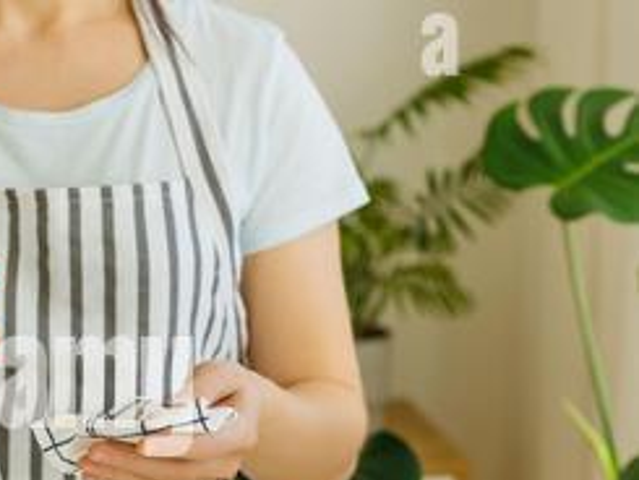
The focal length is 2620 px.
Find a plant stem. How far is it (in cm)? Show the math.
Pixel: (590, 340)
Edges: (567, 225), (616, 470)
Apparent size = √((616 - 567)² + (470 - 225)²) = 250 px
Real size ≈ 23.7 cm
Depth = focal length · real size / apparent size = 2620 · 23.7 / 250 = 248.4 cm
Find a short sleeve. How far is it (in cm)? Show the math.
Pixel: (293, 157)
Edges: (277, 32), (296, 238)
Apparent size = √((296 - 277)² + (238 - 32)²) = 207 px
Real size ≈ 14.7 cm
Depth = focal length · real size / apparent size = 2620 · 14.7 / 207 = 186.1 cm
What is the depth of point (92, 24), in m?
1.89
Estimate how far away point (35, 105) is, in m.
1.88
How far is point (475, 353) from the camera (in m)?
2.68
